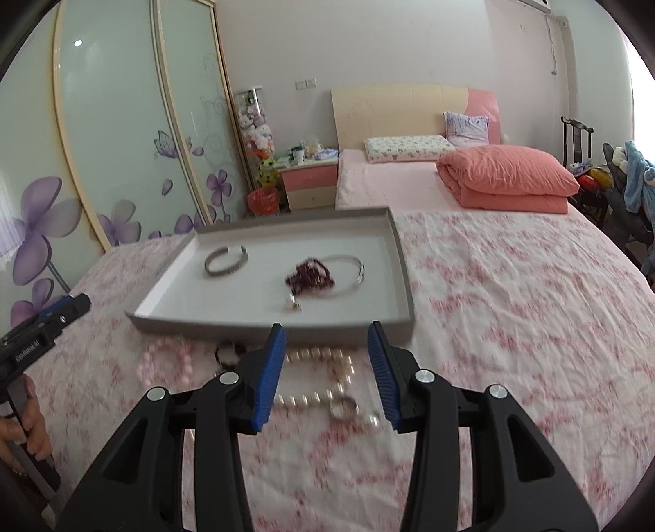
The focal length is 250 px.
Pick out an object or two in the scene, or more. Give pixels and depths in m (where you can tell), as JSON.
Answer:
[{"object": "silver cuff bangle", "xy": [226, 261]}, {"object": "bedspread", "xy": [512, 307], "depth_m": 0.210}, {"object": "pearl bracelet", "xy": [324, 377]}, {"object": "grey tray", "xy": [252, 300], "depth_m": 0.281}, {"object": "pink bead bracelet", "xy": [166, 364]}, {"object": "dark red bead string", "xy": [313, 276]}]

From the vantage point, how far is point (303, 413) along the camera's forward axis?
170 millimetres

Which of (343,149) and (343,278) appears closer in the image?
(343,278)

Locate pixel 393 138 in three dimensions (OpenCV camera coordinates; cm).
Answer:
(52.2, -100.1, 177.2)

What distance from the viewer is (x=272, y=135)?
2042 mm

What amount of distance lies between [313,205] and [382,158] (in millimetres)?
701

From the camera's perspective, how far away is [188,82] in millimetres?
1226

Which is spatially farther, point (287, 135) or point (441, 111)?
point (287, 135)

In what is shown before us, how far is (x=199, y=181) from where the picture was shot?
59.61 inches

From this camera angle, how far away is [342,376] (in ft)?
0.621

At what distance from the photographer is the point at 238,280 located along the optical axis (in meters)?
0.315

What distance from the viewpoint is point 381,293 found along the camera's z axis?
0.259 m

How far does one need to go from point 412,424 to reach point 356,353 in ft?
0.485

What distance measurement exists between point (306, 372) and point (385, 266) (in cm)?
15.4

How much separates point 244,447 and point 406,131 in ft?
7.371

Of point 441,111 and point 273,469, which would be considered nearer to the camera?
point 273,469

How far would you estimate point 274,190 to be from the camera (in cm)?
204.0

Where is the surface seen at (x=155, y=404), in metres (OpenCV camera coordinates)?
(-0.054, 0.044, 0.057)
